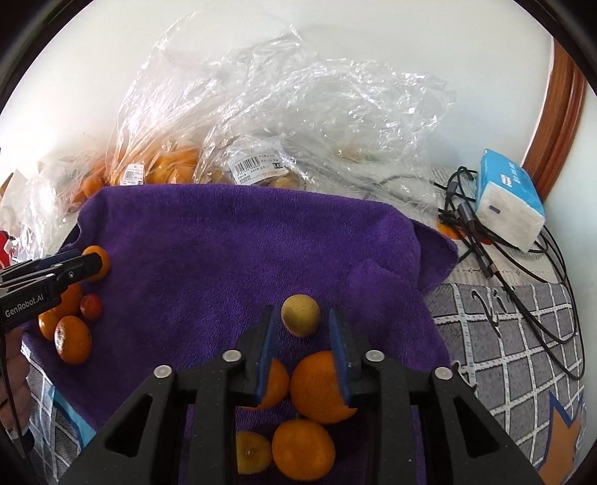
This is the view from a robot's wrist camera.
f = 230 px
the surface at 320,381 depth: 10cm
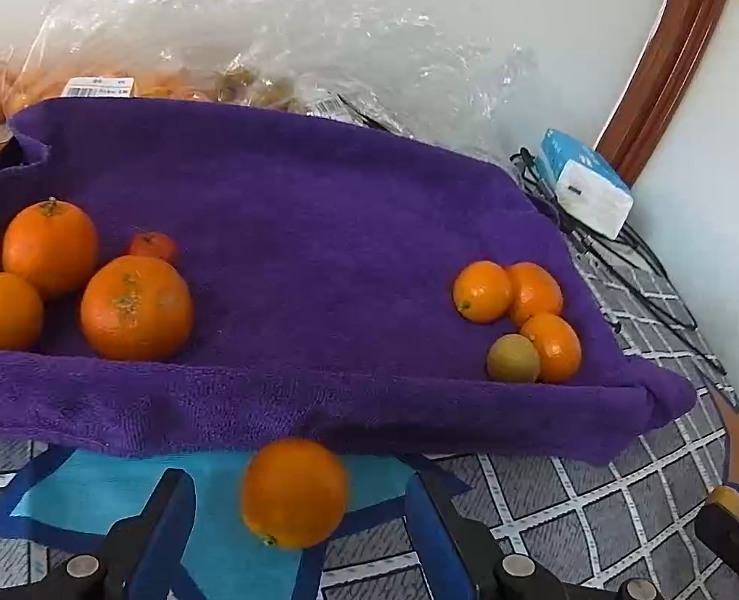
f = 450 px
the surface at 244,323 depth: 18cm
